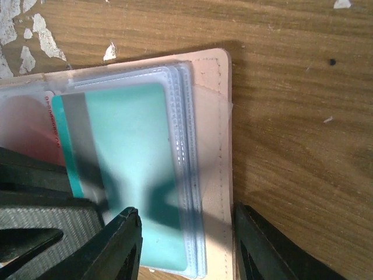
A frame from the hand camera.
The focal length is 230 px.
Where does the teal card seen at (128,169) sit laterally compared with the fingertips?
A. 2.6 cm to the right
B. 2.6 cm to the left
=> B
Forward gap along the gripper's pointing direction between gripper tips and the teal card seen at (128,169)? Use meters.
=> 0.011 m.
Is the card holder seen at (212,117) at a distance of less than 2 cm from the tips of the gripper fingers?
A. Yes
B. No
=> B
